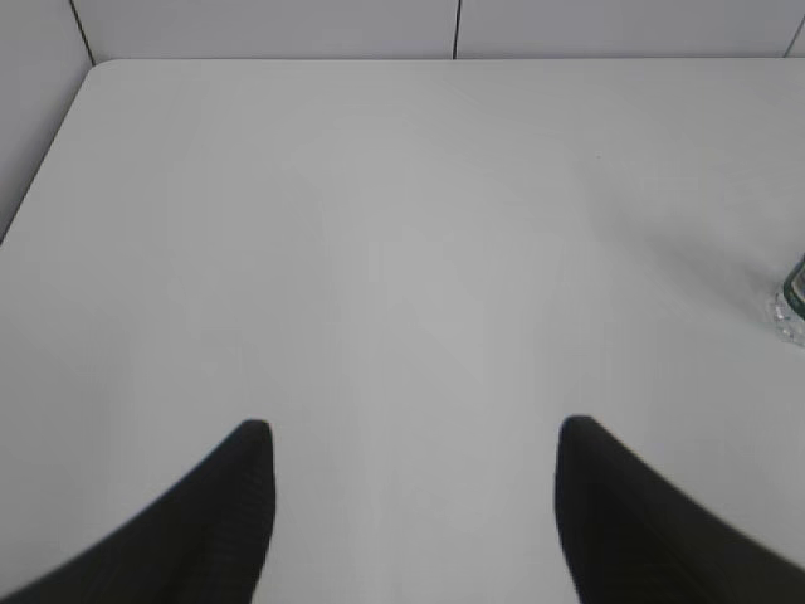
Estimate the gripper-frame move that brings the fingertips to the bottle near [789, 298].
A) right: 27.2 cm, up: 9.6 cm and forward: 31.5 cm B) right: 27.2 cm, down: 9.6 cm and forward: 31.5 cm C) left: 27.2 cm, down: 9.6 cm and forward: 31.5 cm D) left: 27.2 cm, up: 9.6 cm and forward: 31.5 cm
B) right: 27.2 cm, down: 9.6 cm and forward: 31.5 cm
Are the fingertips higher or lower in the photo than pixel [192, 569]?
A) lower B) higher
B) higher
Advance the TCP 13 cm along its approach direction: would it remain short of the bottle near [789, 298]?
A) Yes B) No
A) Yes
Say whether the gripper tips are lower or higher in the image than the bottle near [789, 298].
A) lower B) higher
A) lower
